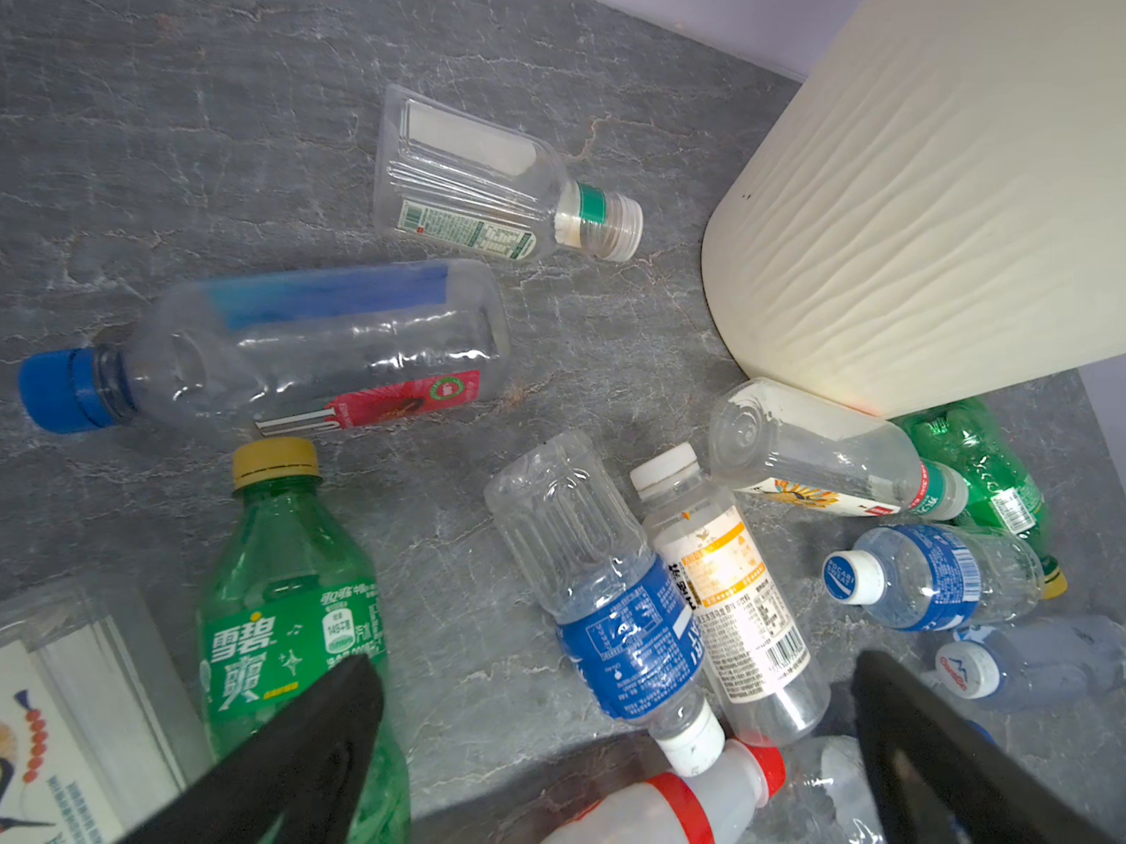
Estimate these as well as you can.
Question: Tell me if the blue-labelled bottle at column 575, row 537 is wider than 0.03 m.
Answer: Yes

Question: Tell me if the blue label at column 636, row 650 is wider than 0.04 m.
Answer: Yes

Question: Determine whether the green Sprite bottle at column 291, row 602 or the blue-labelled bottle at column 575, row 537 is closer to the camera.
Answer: The green Sprite bottle

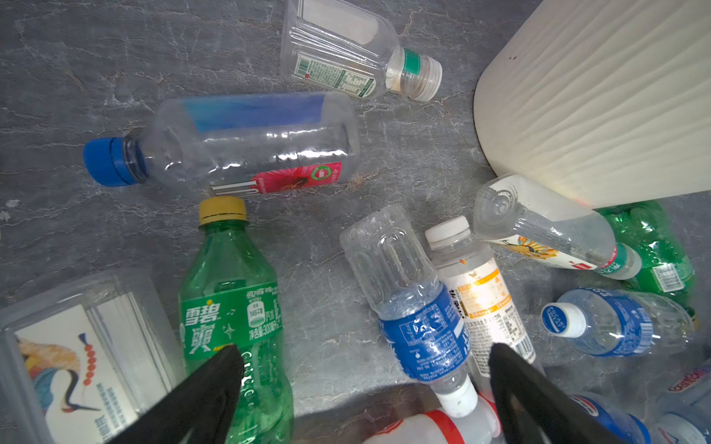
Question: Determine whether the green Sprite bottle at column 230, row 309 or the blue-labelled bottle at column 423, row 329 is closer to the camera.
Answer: The green Sprite bottle

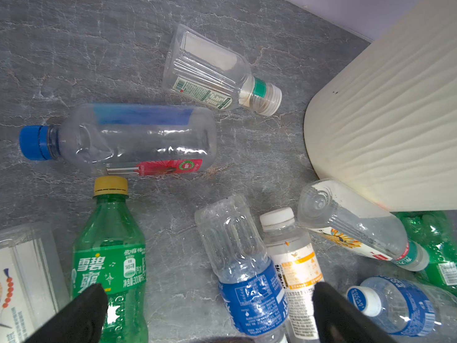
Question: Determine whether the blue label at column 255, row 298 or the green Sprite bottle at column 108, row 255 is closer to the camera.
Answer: The green Sprite bottle

